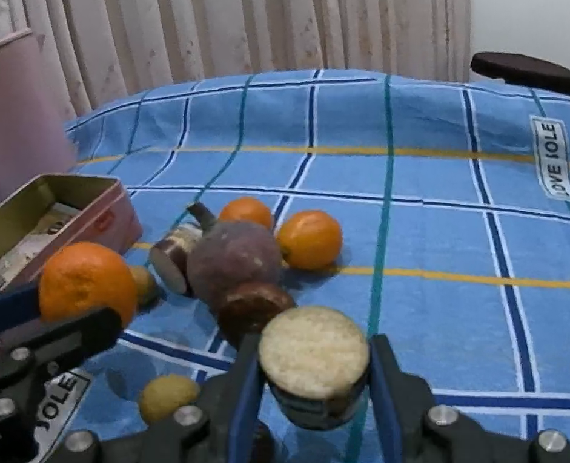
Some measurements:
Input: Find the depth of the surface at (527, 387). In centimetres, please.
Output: 12.8 centimetres
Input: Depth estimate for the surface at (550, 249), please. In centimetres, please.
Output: 19.8 centimetres
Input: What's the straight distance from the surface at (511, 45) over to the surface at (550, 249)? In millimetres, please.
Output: 2449 millimetres
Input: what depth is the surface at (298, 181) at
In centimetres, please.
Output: 30.8 centimetres
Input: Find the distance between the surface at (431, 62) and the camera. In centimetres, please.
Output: 189.4 centimetres
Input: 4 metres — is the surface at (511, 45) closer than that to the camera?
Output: yes
